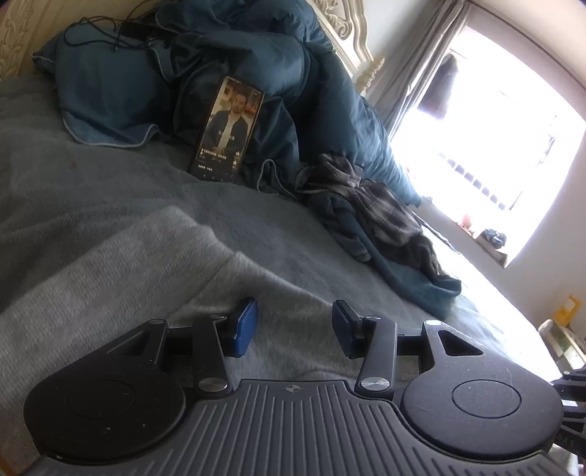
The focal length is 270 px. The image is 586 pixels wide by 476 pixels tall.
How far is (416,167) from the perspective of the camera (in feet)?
7.510

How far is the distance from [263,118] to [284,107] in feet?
0.205

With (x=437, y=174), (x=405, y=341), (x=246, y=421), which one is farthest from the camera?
(x=437, y=174)

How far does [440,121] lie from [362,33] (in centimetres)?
135.0

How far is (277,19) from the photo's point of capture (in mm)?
469

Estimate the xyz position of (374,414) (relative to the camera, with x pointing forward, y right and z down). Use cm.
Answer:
(5.2, 1.8, 3.9)

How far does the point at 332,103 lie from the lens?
512mm

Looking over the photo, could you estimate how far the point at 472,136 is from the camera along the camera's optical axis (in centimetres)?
203.7

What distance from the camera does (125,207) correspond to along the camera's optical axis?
0.596 feet

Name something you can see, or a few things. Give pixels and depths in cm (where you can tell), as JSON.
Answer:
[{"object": "sweatshirt", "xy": [110, 278]}, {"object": "rumpled dark blue duvet", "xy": [256, 55], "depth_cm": 33.5}, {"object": "phone", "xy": [227, 128], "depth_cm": 34.7}, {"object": "bright window", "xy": [494, 128]}]

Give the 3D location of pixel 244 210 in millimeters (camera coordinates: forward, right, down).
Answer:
(313, -57, -37)

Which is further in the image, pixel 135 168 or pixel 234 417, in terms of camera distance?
pixel 135 168

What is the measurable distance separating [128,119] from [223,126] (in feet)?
0.458

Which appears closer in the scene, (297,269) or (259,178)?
(297,269)

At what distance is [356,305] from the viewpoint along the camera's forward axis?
0.280m

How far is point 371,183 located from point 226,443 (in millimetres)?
560

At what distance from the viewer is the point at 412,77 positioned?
1669 millimetres

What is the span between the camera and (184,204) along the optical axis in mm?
245
